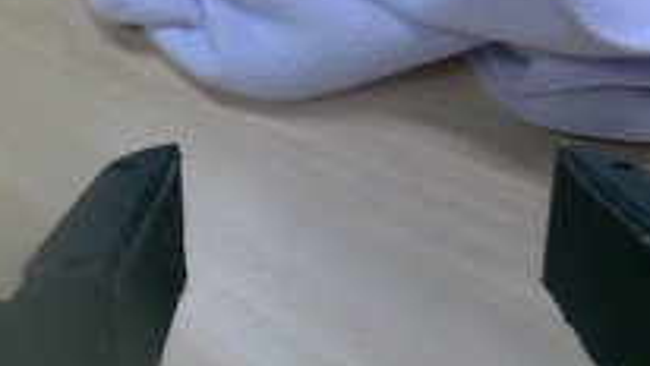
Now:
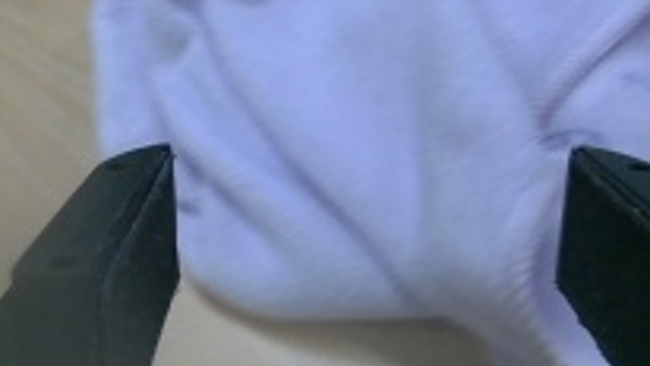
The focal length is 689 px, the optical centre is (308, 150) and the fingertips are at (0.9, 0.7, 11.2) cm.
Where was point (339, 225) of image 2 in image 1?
out of view
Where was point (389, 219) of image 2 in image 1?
out of view
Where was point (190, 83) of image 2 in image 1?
out of view
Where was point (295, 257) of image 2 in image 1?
[305, 33]
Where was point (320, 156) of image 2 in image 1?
out of view
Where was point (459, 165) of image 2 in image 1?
out of view
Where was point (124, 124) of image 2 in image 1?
out of view
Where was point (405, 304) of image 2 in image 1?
[420, 33]
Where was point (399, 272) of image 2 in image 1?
[410, 10]
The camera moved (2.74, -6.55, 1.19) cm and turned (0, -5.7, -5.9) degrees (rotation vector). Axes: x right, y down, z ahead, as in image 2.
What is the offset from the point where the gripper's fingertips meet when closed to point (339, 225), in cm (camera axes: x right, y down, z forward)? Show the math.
In image 1: out of view, so can't triangulate
Depth by eye ≈ 19.7 cm
Right of the camera = (x - centre x) * depth / focal length = (339 - 308) * 19.7 / 689 = 0.9 cm
Down from the camera = (y - centre y) * depth / focal length = (225 - 150) * 19.7 / 689 = 2.1 cm
From the fingertips = (right, down, depth) - fingertips = (0.9, 2.1, 19.7) - (0.9, 0.7, 11.2) = (0.0, 1.4, 8.5) cm
Is that point where the fingertips would close? no
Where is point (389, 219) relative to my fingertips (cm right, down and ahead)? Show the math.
In image 1: out of view, so can't triangulate
Depth by eye ≈ 18.3 cm
Right of the camera = (x - centre x) * depth / focal length = (389 - 308) * 18.3 / 689 = 2.2 cm
Down from the camera = (y - centre y) * depth / focal length = (219 - 150) * 18.3 / 689 = 1.8 cm
From the fingertips = (right, down, depth) - fingertips = (2.2, 1.8, 18.3) - (0.9, 0.7, 11.2) = (1.3, 1.1, 7.1) cm
Is that point where the fingertips would close? no
